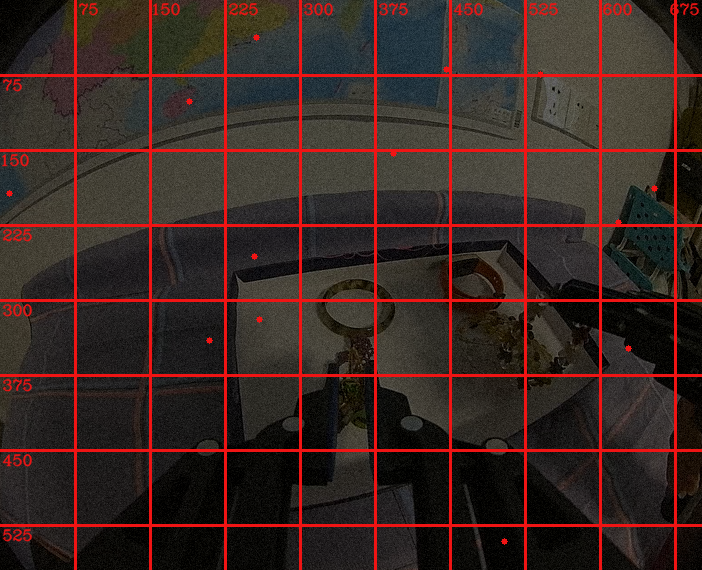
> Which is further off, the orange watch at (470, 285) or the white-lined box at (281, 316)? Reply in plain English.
Between the orange watch at (470, 285) and the white-lined box at (281, 316), the one lying at greater depth is the orange watch.
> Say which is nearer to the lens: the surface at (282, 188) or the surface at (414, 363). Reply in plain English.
Of the surface at (282, 188) and the surface at (414, 363), the shallower in depth is the surface at (414, 363).
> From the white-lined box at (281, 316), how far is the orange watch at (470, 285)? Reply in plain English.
In the real scene, the white-lined box at (281, 316) and the orange watch at (470, 285) are separated by 19.0 cm, point to point.
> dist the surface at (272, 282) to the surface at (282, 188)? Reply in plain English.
The estimated distance from the surface at (282, 188) to the surface at (272, 282) is 12.0 cm.
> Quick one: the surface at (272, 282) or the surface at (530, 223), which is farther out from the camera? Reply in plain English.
Depth comparison of the surface at (530, 223) and the surface at (272, 282): the farther is the surface at (530, 223).
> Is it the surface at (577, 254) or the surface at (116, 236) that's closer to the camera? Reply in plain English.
For the surface at (577, 254) versus the surface at (116, 236), closer to the camera is the surface at (116, 236).
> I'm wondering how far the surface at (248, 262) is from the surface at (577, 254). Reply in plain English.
The surface at (248, 262) lies at a distance from the surface at (577, 254) of about 49.6 cm.
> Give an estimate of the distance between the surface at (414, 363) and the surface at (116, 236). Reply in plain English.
The vector from the surface at (414, 363) to the surface at (116, 236) has a length of 36.5 cm.
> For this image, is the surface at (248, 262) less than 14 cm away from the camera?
no
